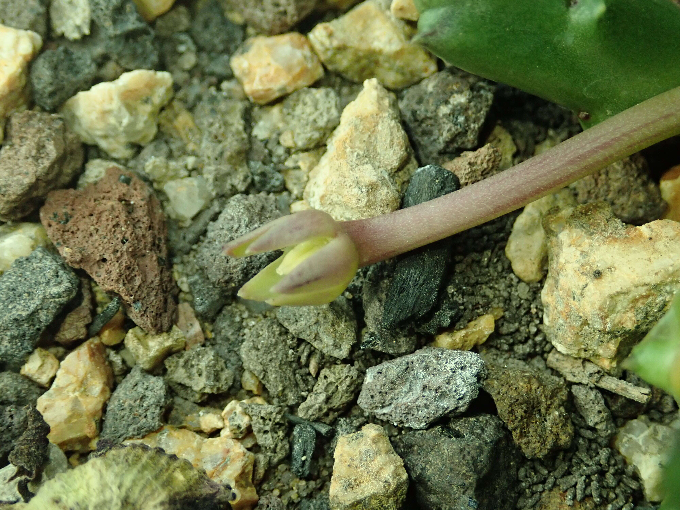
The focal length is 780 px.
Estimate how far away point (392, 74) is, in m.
0.061
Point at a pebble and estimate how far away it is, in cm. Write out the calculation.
Location: (118, 243)
Opposite edges: (79, 190), (172, 322)
Span in pixels = sqrt((172 - 79)^2 + (322 - 190)^2) = 161 px
Real span: about 1.1 cm
Depth = focal length * real span / span in pixels = 780 * 1.1 / 161 = 5.3 cm
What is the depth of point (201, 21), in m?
0.063
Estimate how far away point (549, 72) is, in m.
0.052
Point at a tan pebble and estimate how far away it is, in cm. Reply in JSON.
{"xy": [77, 398], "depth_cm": 5.2}
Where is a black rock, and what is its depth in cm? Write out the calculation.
Location: (424, 260)
Opposite edges: (406, 321), (439, 167)
Span in pixels = sqrt((439 - 406)^2 + (321 - 167)^2) = 157 px
Real span: about 1.1 cm
Depth = focal length * real span / span in pixels = 780 * 1.1 / 157 = 5.5 cm
